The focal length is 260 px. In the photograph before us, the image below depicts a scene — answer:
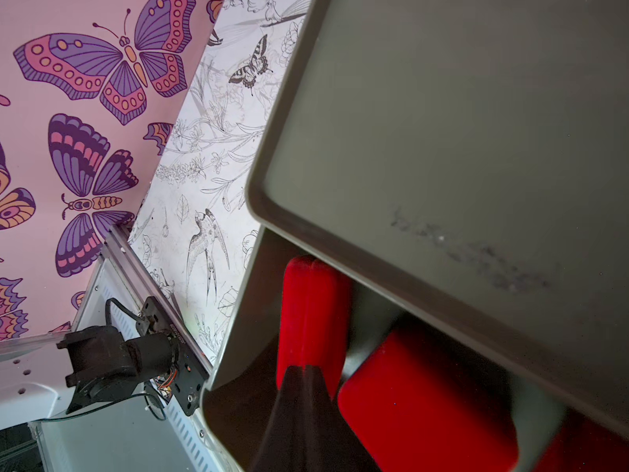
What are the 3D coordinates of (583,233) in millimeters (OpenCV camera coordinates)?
(67, -1, 69)

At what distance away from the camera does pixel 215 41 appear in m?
0.467

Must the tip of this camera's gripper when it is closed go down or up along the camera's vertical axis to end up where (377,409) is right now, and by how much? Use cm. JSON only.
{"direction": "down", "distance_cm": 2.2}

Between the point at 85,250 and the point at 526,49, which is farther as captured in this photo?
the point at 85,250

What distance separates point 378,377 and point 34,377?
372mm

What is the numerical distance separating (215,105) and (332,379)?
18.48 inches

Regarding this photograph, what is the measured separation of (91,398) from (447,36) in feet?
1.454

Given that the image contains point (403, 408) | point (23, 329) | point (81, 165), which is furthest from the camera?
point (23, 329)

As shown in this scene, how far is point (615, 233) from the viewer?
0.066m

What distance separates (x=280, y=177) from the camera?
0.370 feet

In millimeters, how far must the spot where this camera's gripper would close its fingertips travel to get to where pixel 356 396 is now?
41

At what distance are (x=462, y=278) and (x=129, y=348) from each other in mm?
466

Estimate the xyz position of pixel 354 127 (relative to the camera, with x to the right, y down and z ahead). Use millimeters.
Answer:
(15, -38, 99)

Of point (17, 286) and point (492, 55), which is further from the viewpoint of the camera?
point (17, 286)

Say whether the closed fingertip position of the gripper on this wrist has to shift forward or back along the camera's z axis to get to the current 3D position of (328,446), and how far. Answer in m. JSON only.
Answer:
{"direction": "back", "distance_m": 0.033}

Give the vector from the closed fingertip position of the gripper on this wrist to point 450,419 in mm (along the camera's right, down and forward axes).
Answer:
(56, 18, 11)

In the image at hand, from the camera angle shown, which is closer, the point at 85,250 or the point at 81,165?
the point at 81,165

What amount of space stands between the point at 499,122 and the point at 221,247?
0.404m

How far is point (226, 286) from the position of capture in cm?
41.1

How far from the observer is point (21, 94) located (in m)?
0.387

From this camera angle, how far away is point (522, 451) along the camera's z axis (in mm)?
116

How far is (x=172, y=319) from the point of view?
18.32 inches

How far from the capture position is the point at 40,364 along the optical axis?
0.945ft

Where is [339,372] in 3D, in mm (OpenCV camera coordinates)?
(11, 59, 125)

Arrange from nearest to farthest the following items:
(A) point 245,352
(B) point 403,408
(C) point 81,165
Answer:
(B) point 403,408 → (A) point 245,352 → (C) point 81,165

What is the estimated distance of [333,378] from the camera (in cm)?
11.9

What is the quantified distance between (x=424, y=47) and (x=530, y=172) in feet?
0.164
